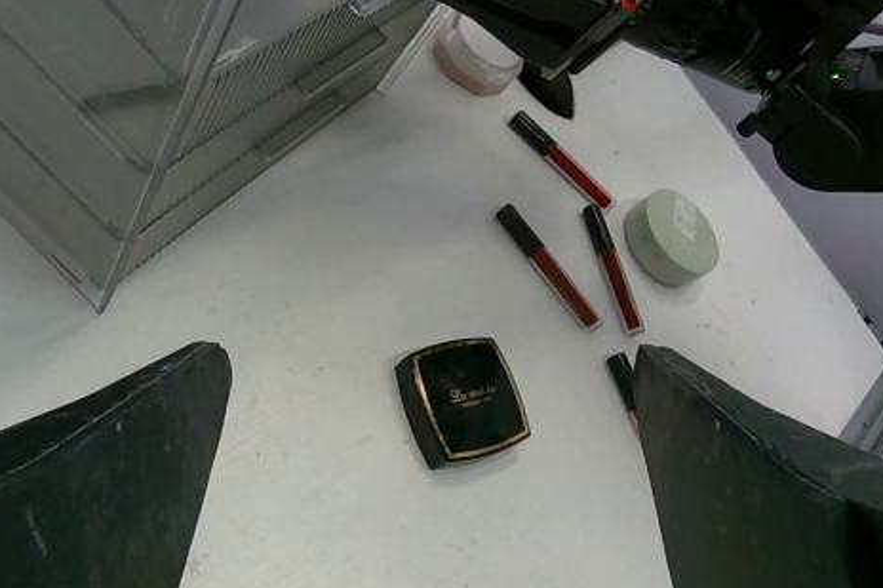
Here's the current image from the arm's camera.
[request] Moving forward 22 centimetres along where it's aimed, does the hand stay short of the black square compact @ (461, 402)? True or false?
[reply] False
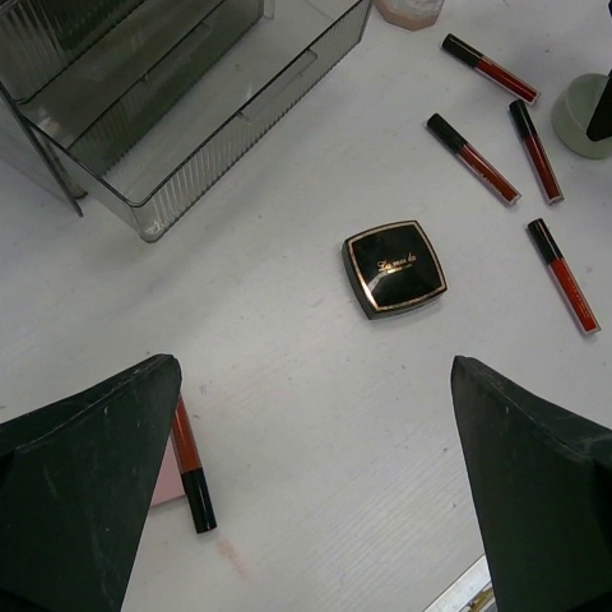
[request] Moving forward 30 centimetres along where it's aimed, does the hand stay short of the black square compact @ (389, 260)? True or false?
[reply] False
